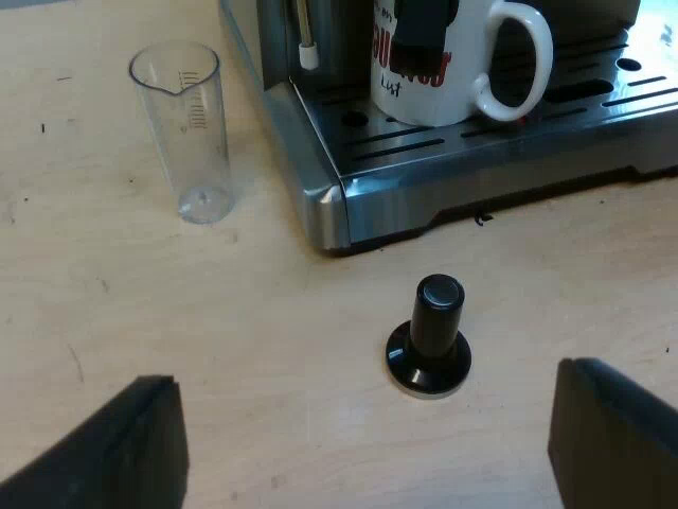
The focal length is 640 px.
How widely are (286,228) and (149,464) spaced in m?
0.351

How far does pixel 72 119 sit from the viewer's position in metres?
0.519

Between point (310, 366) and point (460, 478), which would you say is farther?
point (310, 366)

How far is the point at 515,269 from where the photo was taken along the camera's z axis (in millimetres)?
427

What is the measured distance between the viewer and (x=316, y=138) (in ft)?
1.392

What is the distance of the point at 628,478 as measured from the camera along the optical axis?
0.304 feet

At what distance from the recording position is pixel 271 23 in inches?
17.15

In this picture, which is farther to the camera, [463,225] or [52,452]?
[463,225]

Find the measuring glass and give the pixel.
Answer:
(185, 133)

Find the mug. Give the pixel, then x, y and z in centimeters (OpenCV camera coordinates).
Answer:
(466, 64), at (7.4, -12.8, 40.0)

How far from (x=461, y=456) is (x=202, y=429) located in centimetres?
13.9

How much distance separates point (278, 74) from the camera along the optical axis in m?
0.461

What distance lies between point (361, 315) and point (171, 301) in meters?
0.120

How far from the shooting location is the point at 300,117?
44.0 cm

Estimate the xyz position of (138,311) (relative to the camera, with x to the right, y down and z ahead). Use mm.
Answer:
(-130, 25, 399)

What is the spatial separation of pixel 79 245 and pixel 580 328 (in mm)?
328

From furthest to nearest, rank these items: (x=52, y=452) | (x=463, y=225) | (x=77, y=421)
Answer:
(x=463, y=225)
(x=77, y=421)
(x=52, y=452)

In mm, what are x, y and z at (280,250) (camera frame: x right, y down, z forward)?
(-46, -14, 434)

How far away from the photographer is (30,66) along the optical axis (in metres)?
0.566

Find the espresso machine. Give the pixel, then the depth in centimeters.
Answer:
(477, 170), 41.6 centimeters
